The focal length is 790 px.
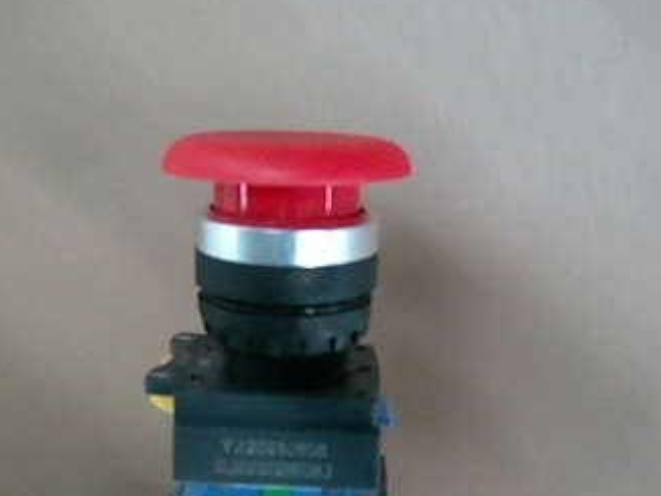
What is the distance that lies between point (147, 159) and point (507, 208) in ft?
0.404

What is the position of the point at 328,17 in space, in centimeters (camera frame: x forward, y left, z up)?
(25.8, 0.1, 7.5)

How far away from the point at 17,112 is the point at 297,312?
19.4cm

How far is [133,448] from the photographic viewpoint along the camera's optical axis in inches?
11.38

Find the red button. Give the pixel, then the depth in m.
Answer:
(281, 383), 0.126 m

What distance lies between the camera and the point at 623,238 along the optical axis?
255mm

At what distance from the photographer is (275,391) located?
12.5 centimetres

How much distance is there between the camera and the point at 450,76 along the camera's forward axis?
0.839 feet

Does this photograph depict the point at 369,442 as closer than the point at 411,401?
Yes

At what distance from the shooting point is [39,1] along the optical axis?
0.889 feet

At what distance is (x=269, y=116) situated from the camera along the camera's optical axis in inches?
10.45

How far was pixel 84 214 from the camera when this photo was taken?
0.279 m

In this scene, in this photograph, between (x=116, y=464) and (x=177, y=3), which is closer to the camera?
(x=177, y=3)

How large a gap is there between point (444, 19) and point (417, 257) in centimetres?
7.7

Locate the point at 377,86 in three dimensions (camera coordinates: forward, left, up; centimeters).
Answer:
(25.9, -1.5, 5.3)

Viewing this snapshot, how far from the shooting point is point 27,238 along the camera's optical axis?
0.283 metres

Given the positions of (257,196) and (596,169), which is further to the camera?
(596,169)

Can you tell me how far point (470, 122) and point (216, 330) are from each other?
0.154 metres
